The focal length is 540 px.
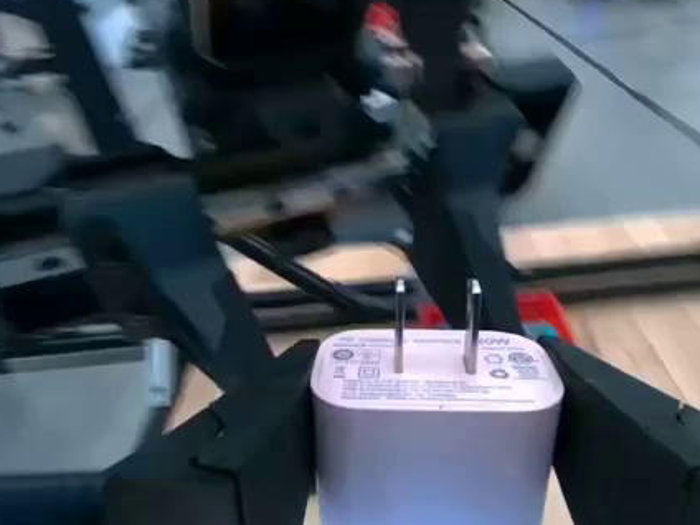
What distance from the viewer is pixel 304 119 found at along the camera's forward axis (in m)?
0.157

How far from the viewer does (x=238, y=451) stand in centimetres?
6.4

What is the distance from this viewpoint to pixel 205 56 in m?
0.150

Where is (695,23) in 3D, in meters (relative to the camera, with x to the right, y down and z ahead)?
(2.955, -2.039, 4.396)

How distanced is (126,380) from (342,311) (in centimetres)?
148.4

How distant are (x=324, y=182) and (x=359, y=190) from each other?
12mm

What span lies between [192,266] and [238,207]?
0.032 metres

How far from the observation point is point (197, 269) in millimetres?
130

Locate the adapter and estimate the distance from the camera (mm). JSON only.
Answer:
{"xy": [436, 431], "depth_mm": 80}

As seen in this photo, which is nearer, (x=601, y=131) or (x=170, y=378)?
(x=170, y=378)

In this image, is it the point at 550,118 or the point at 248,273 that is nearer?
the point at 550,118

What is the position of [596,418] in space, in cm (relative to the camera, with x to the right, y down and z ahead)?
(3.7, 2.3, 7.7)

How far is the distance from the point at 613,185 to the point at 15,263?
2.804 meters

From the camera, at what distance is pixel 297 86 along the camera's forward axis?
0.157 meters

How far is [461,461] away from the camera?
0.082m

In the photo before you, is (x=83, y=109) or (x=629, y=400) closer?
(x=629, y=400)

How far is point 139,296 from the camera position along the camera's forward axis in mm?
137

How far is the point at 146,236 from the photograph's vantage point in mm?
125
